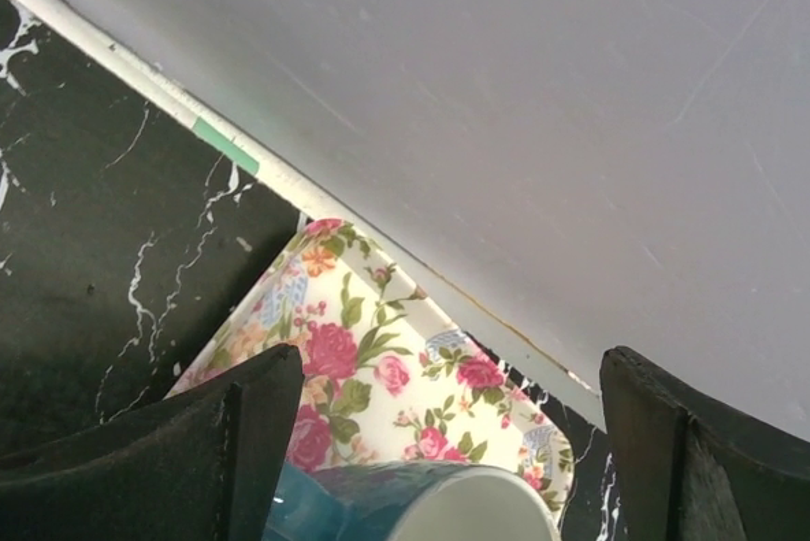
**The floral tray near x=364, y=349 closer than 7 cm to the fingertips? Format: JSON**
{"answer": false}

